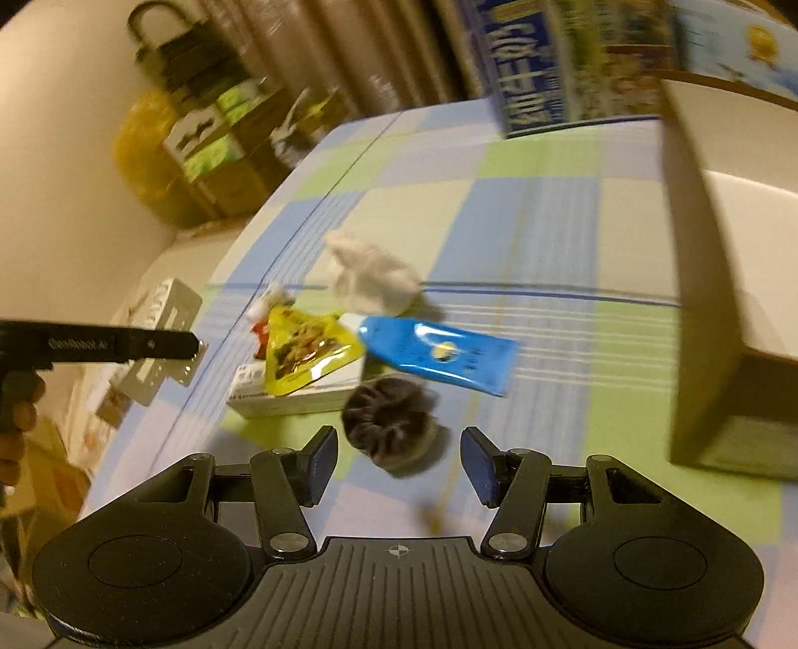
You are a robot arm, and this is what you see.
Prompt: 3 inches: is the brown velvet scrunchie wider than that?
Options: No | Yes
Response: No

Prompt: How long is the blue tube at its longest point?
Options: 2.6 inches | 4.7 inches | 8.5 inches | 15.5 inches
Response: 4.7 inches

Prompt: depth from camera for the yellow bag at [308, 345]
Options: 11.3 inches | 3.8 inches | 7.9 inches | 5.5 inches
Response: 11.3 inches

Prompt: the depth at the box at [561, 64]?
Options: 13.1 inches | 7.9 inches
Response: 13.1 inches

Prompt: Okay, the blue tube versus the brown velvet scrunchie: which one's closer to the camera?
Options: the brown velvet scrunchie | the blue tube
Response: the brown velvet scrunchie

